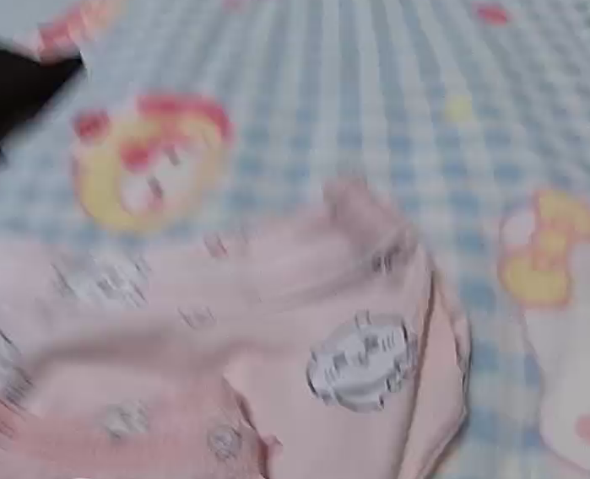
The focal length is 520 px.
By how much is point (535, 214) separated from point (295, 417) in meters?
0.151

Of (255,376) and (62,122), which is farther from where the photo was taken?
(62,122)

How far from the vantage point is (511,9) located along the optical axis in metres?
0.383

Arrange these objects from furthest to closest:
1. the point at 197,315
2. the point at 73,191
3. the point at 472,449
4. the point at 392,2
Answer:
the point at 392,2, the point at 73,191, the point at 197,315, the point at 472,449

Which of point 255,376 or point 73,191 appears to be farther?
point 73,191

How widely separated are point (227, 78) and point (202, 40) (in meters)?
0.067

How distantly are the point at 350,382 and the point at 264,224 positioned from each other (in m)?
0.096

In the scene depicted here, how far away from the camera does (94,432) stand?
0.576ft

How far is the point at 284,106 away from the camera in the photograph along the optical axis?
0.320m

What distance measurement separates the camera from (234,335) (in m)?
0.203

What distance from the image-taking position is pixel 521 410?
0.165 m

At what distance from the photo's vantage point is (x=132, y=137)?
318mm

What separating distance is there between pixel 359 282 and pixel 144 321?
0.305 ft

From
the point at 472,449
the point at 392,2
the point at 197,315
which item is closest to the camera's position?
the point at 472,449

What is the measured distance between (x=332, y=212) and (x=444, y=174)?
0.066 metres

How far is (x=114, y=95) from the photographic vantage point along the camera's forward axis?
360 mm

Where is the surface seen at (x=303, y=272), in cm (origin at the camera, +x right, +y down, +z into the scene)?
(0.4, 1.4, 22.1)

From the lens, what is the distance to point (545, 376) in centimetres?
17.3

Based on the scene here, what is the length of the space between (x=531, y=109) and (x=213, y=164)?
196 mm

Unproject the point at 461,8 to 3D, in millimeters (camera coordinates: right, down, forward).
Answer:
(145, -201, 393)

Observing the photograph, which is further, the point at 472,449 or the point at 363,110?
the point at 363,110

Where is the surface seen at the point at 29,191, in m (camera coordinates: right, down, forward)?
(-0.166, -0.038, 0.301)

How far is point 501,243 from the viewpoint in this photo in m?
0.220
